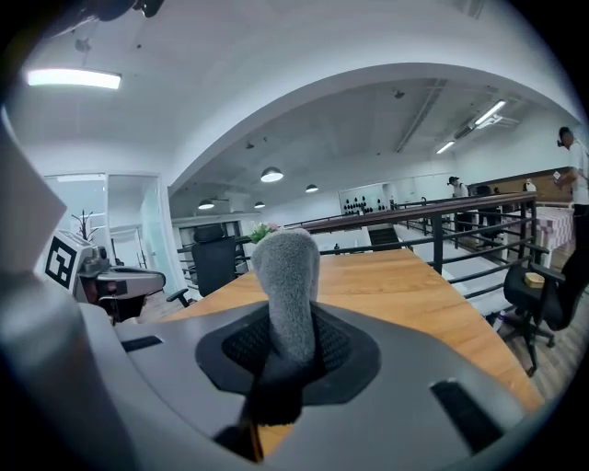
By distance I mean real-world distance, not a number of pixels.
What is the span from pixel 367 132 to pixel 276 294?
15.263 ft

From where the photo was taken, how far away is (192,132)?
5.110ft

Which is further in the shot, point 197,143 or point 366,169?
point 366,169

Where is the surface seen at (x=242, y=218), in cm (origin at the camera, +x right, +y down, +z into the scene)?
(-207.3, -55.9, 528.0)

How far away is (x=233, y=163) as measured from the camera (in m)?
3.644

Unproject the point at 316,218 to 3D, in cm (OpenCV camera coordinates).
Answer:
(84.3, -55.8, 540.8)

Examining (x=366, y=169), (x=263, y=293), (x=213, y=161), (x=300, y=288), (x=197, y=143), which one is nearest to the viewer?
(x=300, y=288)

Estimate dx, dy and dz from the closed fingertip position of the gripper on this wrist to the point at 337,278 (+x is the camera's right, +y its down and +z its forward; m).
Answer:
(0.200, 0.155, 0.490)

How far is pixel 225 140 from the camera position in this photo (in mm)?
1403

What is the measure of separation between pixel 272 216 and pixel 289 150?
9.095 ft

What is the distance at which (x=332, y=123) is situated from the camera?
2785 mm

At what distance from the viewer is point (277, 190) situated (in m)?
5.273

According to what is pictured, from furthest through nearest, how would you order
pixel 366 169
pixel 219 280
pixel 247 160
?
pixel 366 169 → pixel 247 160 → pixel 219 280

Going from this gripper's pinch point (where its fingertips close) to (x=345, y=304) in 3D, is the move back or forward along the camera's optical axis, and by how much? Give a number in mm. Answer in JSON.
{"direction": "forward", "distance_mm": 297}

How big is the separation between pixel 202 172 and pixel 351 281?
4753mm

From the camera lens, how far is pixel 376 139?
134.11 inches

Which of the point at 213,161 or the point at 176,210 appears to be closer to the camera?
the point at 213,161

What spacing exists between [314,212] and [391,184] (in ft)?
10.549

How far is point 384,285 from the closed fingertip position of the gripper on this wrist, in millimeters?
499

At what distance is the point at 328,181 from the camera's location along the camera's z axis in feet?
17.053

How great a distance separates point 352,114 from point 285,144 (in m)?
1.864

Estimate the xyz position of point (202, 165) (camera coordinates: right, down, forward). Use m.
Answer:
(-1.386, -1.020, 1.746)

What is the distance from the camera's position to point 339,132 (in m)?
3.146

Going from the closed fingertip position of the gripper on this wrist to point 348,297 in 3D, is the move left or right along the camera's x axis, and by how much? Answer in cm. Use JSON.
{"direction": "right", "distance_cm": 19.1}

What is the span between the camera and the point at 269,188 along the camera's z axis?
5.206m

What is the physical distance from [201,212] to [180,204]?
2.558 ft
